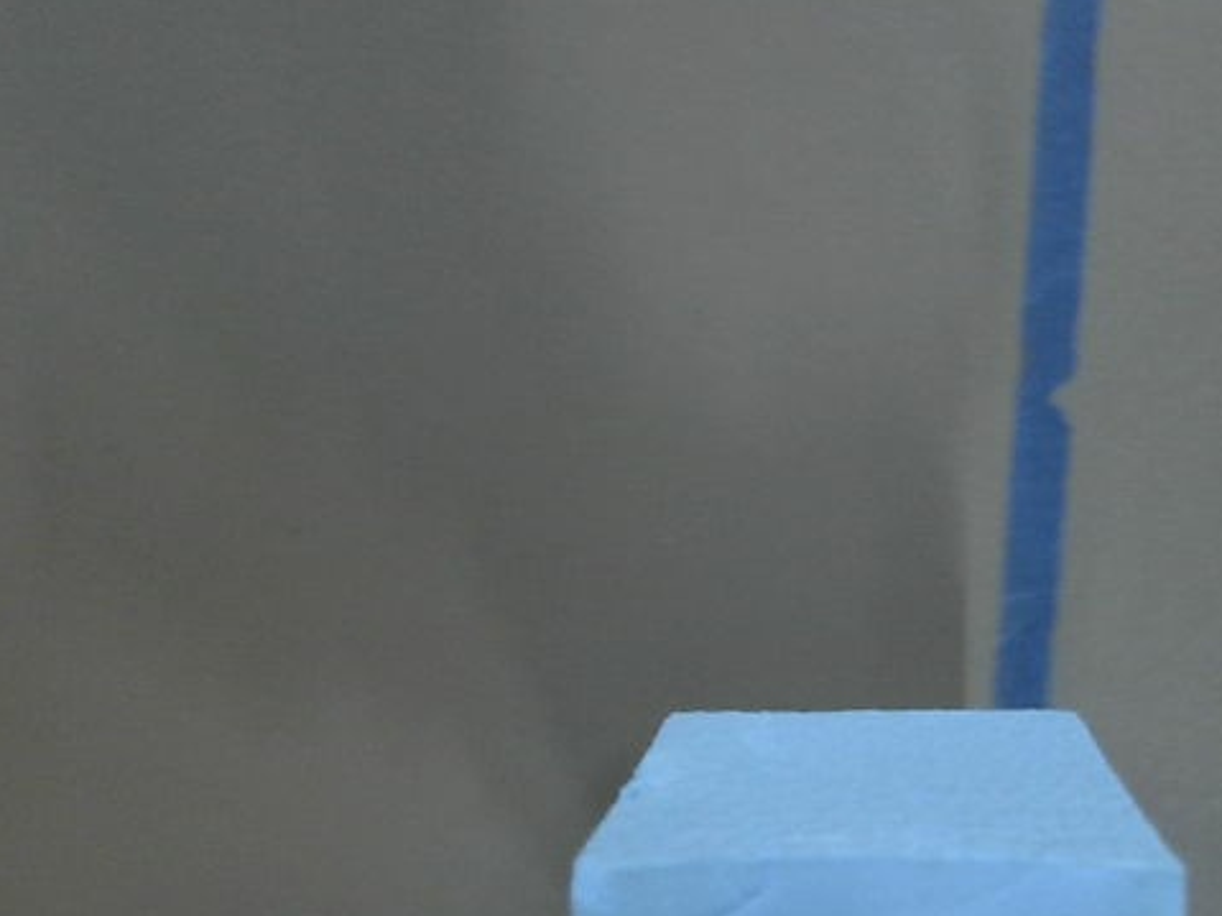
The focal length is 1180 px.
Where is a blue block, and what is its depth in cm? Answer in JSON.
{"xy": [804, 881], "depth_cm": 11.3}
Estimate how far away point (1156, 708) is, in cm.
20.3
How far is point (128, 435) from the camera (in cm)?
20.2
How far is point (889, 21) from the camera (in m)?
0.195
